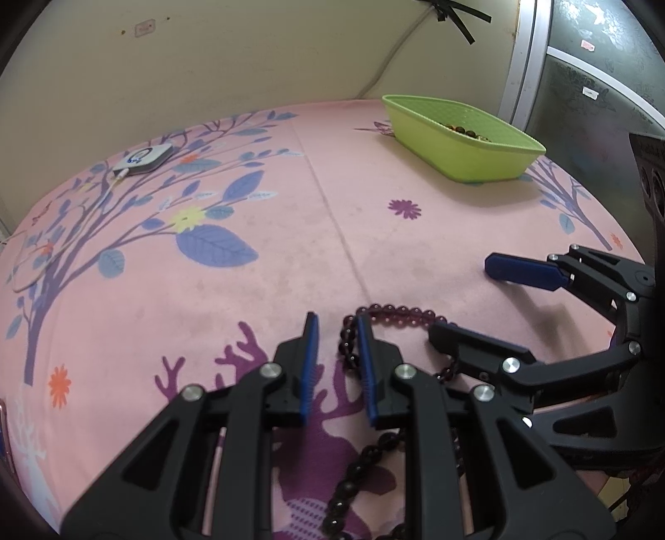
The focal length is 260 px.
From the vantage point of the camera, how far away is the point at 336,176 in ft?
0.738

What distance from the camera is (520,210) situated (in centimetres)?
20.6

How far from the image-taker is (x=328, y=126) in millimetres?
325

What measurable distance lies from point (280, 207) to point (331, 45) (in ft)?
1.112

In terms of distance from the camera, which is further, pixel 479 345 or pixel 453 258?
pixel 453 258

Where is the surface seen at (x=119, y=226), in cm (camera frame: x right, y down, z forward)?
(-20.4, -4.0, 18.1)

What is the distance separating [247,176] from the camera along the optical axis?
22.7cm

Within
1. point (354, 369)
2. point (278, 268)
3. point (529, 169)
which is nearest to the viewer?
point (354, 369)

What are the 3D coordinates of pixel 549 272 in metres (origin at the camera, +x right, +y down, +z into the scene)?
(0.128, 0.002, 0.112)

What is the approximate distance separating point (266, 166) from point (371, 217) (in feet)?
0.417

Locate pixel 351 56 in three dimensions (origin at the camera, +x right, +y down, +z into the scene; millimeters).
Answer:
(32, -364, 327)

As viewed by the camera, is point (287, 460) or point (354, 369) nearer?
point (287, 460)

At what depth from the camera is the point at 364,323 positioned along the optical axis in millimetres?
112

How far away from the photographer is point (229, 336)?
12.5cm

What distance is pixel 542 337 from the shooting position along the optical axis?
122 mm

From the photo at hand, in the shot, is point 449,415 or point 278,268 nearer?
point 449,415

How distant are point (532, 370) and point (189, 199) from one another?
0.869ft

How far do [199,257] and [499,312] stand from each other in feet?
0.654

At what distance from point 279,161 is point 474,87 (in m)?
0.517

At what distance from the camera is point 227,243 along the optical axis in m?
0.167

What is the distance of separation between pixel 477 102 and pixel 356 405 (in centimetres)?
66.8

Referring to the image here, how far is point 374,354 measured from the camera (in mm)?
90

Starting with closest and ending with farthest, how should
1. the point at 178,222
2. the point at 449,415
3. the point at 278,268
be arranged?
1. the point at 449,415
2. the point at 278,268
3. the point at 178,222
